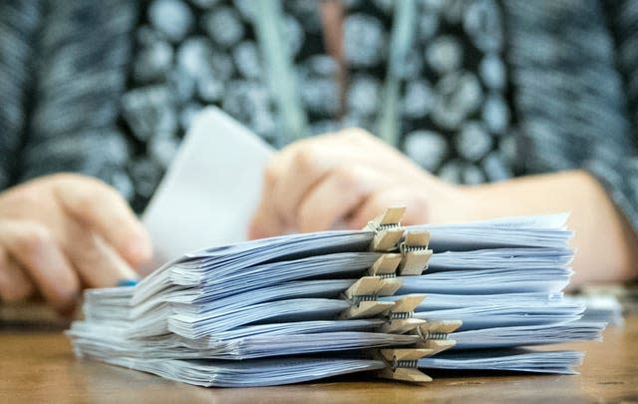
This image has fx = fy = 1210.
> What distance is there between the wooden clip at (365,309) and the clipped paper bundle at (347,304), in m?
roughly 0.015 meters
